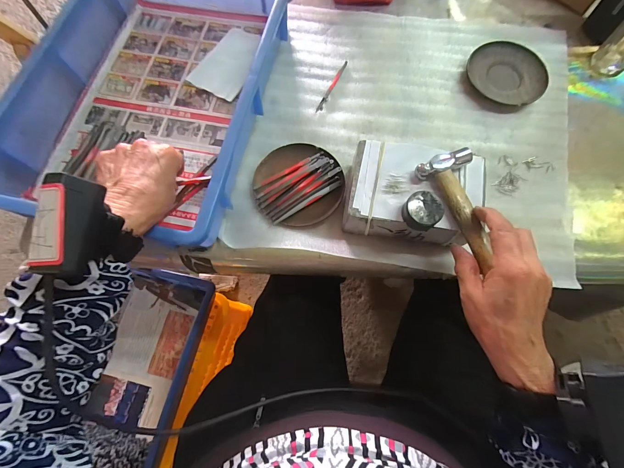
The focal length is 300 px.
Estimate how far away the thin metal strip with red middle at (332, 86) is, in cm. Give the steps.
Edges: (347, 60), (317, 112)
True span: about 8.7 cm
Span in pixels = sqrt((347 - 317)^2 + (112 - 60)^2) = 60 px
Depth = focal length * true span / span in pixels = 300 * 8.7 / 60 = 43.5 cm
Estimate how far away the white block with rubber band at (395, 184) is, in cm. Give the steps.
Edges: (348, 182), (484, 200)
True span: about 16.3 cm
Span in pixels = sqrt((484 - 348)^2 + (200 - 182)^2) = 137 px
Depth = focal length * true span / span in pixels = 300 * 16.3 / 137 = 35.7 cm
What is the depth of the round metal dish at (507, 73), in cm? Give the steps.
Edges: (466, 73), (548, 74)
True span: about 12.0 cm
Span in pixels = sqrt((548 - 466)^2 + (74 - 73)^2) = 82 px
Depth = focal length * true span / span in pixels = 300 * 12.0 / 82 = 43.9 cm
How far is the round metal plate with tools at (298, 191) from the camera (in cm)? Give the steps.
Edges: (251, 185), (344, 185)
True span: about 11.9 cm
Span in pixels = 344 - 251 = 93 px
Depth = focal length * true span / span in pixels = 300 * 11.9 / 93 = 38.4 cm
